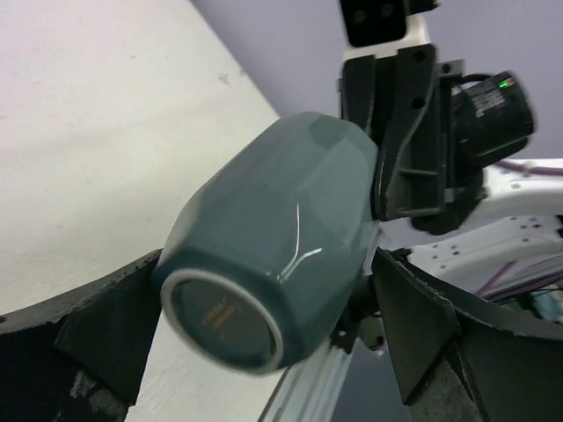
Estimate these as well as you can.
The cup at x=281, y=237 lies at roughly 105 mm from the camera.
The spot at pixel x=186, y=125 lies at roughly 561 mm from the camera.
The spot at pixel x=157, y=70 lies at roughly 577 mm from the camera.
